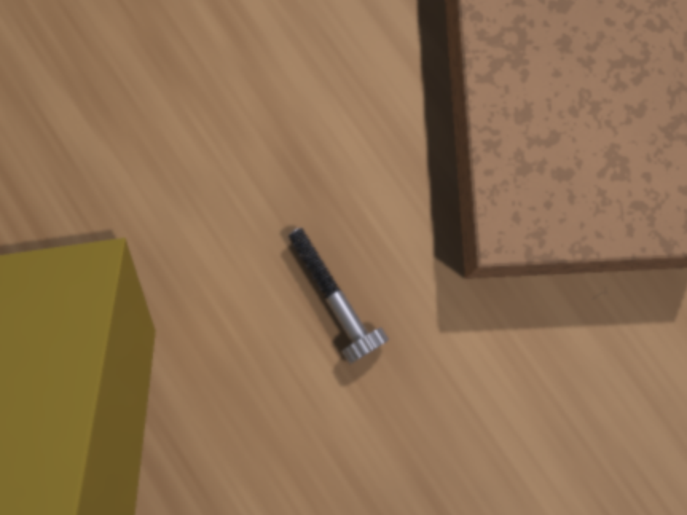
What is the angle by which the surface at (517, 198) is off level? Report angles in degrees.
0
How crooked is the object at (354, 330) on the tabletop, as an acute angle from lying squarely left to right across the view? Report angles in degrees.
58
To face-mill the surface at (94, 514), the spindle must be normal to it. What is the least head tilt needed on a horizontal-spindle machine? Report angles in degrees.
0
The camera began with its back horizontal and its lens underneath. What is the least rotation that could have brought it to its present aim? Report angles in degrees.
9
